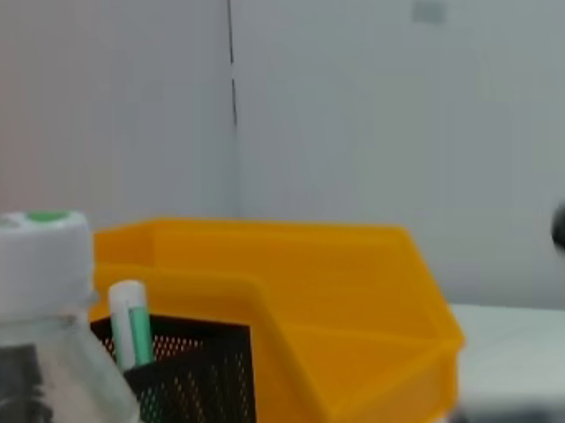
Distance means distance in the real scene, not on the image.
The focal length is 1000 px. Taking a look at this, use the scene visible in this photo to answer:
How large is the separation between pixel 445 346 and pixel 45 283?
0.341m

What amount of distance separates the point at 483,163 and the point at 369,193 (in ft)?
0.363

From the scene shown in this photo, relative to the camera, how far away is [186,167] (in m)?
0.877

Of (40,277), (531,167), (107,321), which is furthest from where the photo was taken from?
(531,167)

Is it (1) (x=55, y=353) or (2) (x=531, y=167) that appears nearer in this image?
(1) (x=55, y=353)

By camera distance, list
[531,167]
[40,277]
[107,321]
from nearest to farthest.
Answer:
[40,277] → [107,321] → [531,167]

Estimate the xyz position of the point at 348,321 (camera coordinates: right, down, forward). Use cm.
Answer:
(3.7, 6.2, 56.1)

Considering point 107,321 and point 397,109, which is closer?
point 107,321

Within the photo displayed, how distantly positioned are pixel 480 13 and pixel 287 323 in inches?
15.82

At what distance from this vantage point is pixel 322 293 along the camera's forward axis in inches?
22.38

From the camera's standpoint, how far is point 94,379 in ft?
0.729

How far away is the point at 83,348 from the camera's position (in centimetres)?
22.2

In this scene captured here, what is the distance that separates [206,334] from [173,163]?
46.1 centimetres

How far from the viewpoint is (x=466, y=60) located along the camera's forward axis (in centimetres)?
87.1

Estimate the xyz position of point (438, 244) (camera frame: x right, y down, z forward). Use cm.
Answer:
(14.2, 3.0, 90.3)

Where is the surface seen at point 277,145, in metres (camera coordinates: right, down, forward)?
(-0.005, -0.063, 0.953)

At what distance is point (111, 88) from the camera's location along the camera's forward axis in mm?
767

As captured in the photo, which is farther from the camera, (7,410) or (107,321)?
(107,321)

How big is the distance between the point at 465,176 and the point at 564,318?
0.527 feet

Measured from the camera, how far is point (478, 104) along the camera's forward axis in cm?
87.2

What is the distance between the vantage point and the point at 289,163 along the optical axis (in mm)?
951

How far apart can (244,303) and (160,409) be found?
0.091m

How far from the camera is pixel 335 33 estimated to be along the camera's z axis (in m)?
0.915
